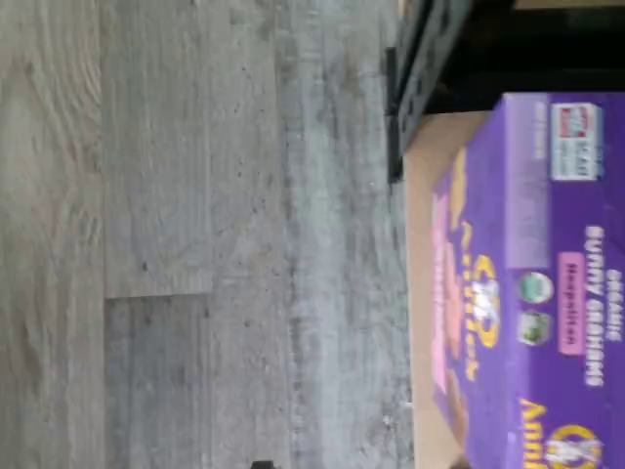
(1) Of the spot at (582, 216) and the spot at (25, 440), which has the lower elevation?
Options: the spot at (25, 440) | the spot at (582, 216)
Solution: the spot at (25, 440)
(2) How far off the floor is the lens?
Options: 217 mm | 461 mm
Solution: 461 mm
